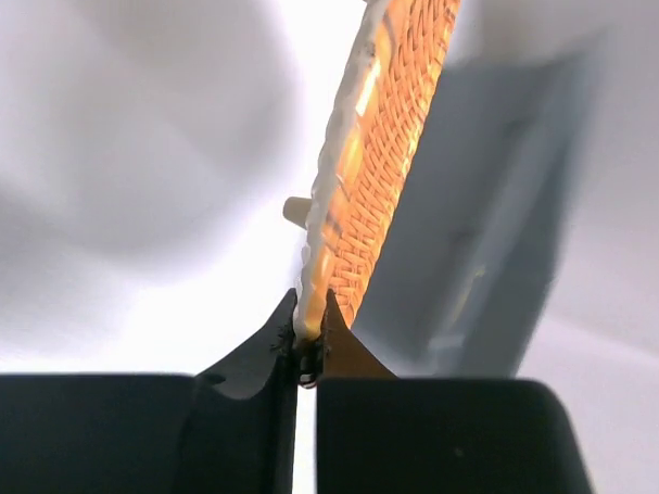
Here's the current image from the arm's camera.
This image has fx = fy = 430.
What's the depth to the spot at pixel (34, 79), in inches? 6.8
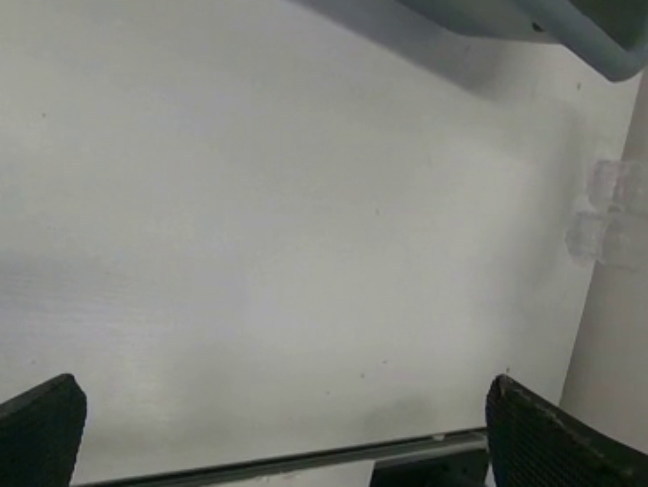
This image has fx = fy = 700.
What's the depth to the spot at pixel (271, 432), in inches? 19.9
